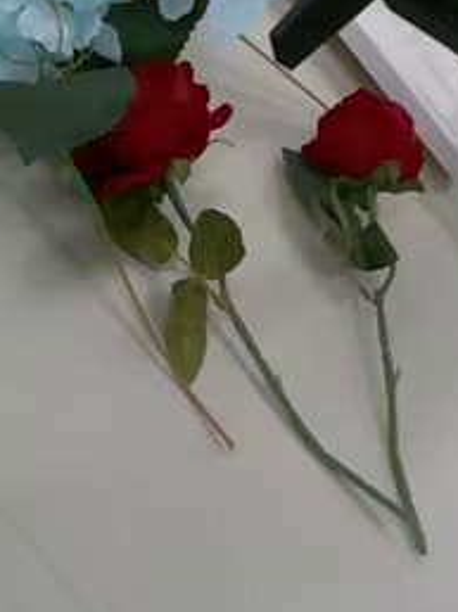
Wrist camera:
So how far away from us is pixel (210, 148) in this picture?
24.0 inches
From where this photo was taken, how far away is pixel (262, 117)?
26.0 inches
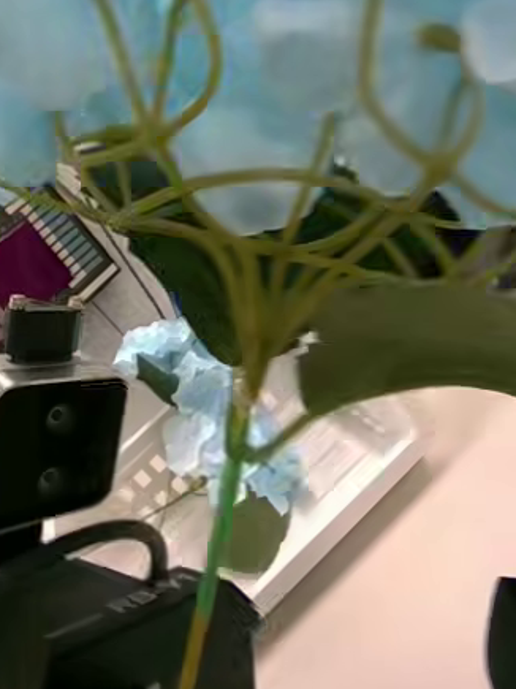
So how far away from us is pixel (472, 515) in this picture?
20.1 inches
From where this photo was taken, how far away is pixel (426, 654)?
17.7 inches
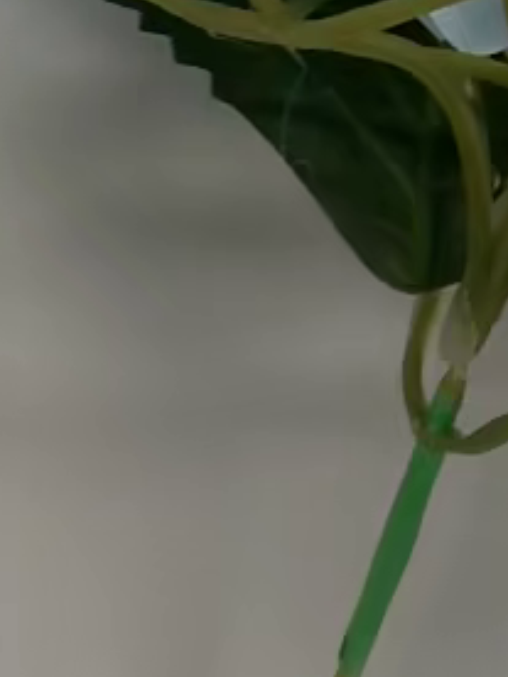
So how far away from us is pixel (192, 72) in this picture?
5.6 inches
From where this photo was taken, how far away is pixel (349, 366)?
5.9 inches
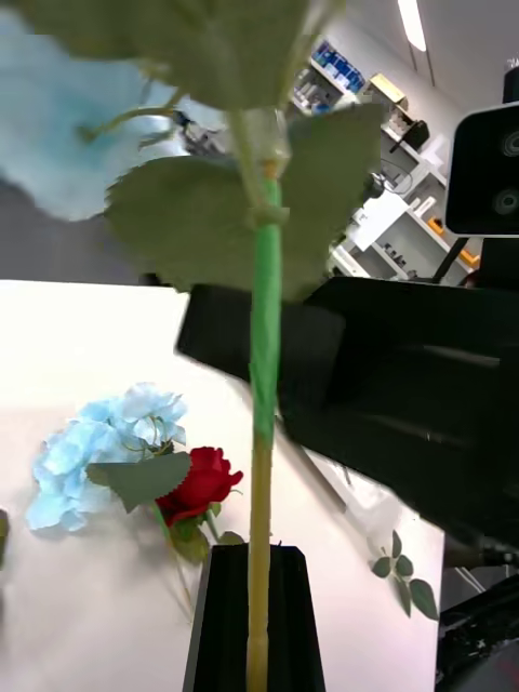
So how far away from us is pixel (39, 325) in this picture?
19.9 inches
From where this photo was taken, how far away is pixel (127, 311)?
25.8 inches
